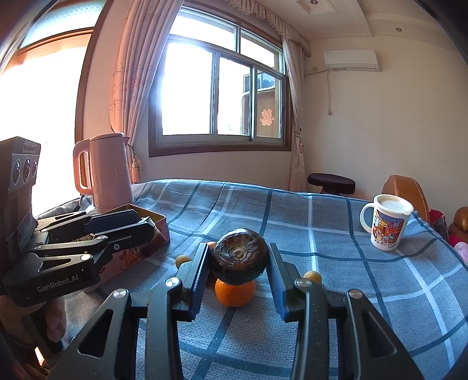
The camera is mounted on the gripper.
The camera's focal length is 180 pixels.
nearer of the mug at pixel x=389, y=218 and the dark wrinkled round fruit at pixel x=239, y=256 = dark wrinkled round fruit
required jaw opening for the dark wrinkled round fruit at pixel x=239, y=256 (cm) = 4
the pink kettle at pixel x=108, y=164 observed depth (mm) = 406
